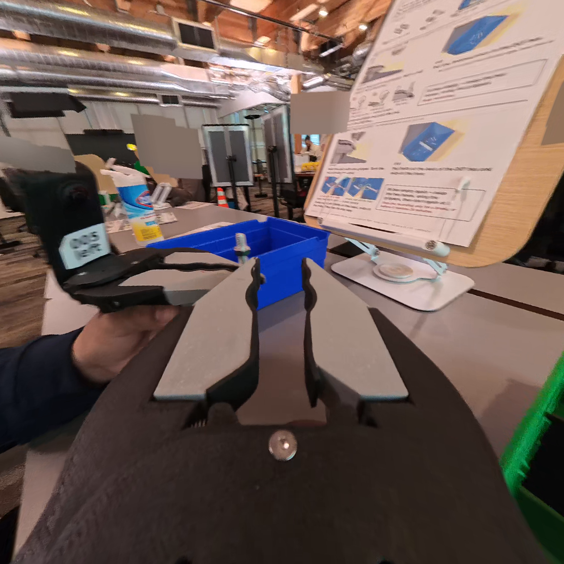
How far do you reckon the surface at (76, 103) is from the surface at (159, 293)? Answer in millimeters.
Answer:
1710
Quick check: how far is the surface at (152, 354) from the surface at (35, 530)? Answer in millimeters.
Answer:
39
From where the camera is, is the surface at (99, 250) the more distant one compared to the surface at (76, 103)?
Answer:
no
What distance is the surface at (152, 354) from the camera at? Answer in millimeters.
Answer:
74
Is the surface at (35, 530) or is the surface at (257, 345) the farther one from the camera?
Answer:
surface at (257, 345)
